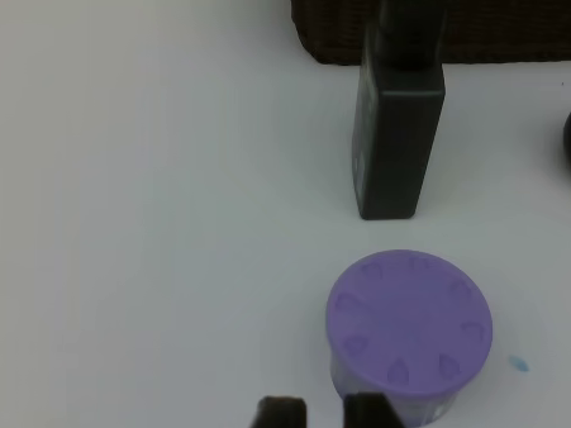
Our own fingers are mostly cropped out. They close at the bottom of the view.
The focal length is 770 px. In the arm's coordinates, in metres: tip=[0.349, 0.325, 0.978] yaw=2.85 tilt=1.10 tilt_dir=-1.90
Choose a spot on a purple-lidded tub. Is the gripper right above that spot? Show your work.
Purple-lidded tub: pixel (410, 324)
Going straight down, the gripper lands: below the image
Gap right in the image ~ 0.059 m
Gap up in the image ~ 0.136 m
Image right, in the arm's axes = (cos(yaw), sin(yaw)) = (cos(2.85), sin(2.85)) = (-0.958, 0.287)
Image up, in the arm's axes = (-sin(yaw), cos(yaw)) = (-0.287, -0.958)
Move = gap right * image right + gap up * image up = 0.059 * (-0.958, 0.287) + 0.136 * (-0.287, -0.958) = (-0.096, -0.113) m
Goal = tip + move = (0.349, 0.325) + (-0.096, -0.113) = (0.253, 0.212) m
Distance to move = sqrt((-0.096)**2 + (-0.113)**2) = 0.148 m
Lined up (within 0.02 m)? 0.148 >= 0.02, so no
